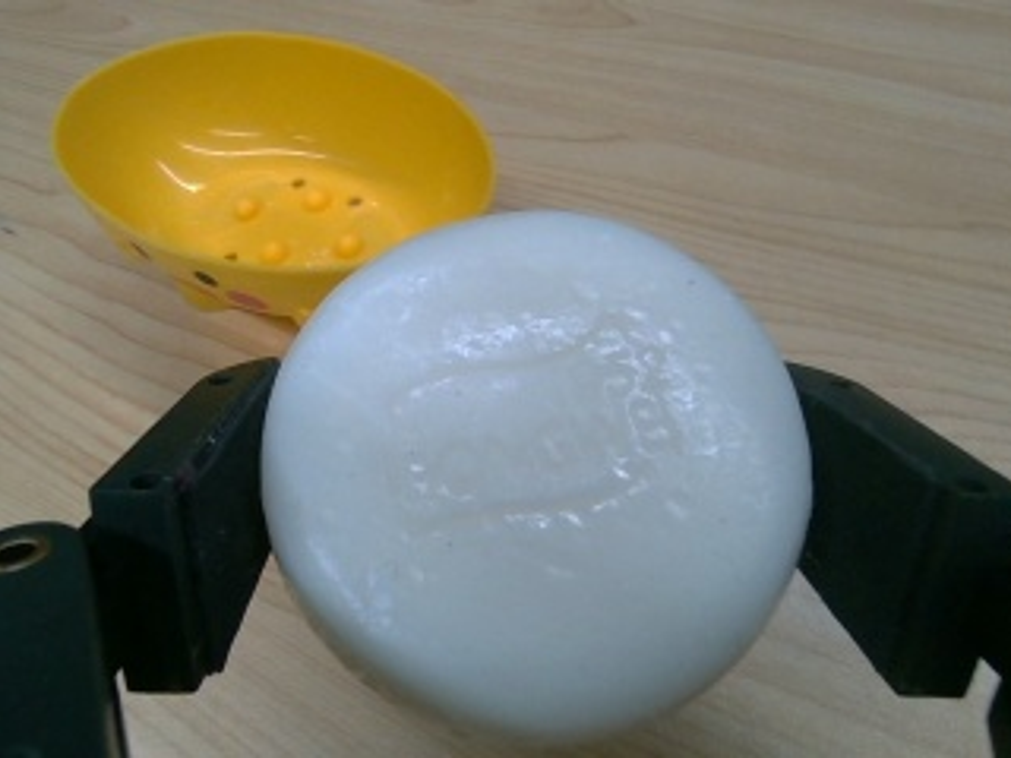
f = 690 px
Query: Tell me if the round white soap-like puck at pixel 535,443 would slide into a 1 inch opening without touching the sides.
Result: Nope.
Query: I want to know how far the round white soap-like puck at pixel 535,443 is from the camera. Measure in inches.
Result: 2.9 inches.
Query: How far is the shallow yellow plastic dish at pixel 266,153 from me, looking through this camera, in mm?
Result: 204 millimetres.
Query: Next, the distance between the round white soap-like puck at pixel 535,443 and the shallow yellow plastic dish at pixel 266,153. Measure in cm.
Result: 16.5 centimetres.
